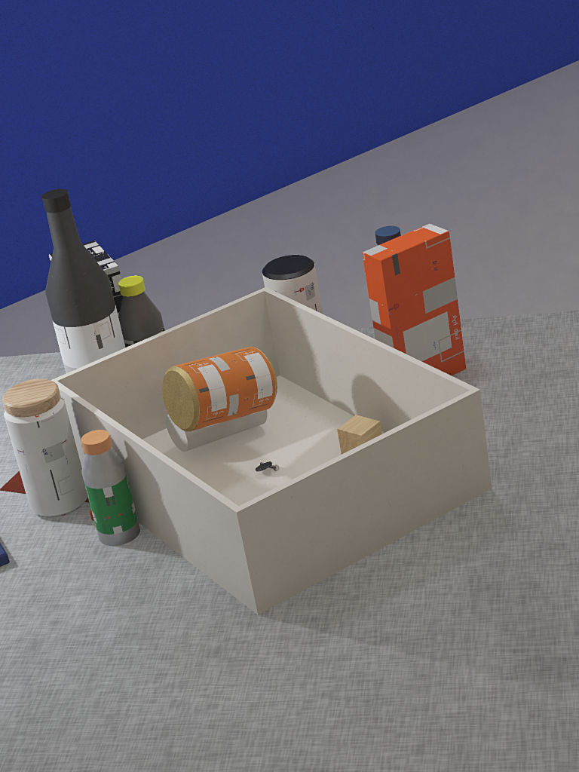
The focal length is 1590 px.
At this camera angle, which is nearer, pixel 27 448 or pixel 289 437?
pixel 27 448

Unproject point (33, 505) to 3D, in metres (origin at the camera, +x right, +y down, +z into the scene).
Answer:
(-0.284, 0.133, 1.770)

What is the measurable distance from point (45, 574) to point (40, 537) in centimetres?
7.6

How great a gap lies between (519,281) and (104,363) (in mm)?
2395

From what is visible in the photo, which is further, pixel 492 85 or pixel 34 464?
pixel 492 85

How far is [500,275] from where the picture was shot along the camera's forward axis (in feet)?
13.521

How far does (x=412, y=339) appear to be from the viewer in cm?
185.8

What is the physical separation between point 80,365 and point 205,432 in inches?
7.06

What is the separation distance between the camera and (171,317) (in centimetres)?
422.0

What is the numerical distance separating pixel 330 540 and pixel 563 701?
306 millimetres

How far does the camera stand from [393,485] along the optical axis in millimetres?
1598

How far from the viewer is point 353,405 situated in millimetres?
1850

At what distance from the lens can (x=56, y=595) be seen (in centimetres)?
163.7

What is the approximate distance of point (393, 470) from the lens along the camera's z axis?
1593 mm

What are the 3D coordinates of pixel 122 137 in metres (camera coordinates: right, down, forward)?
(-0.475, -0.706, 4.529)

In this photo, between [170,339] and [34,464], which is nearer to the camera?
[34,464]

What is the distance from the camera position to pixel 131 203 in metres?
4.612
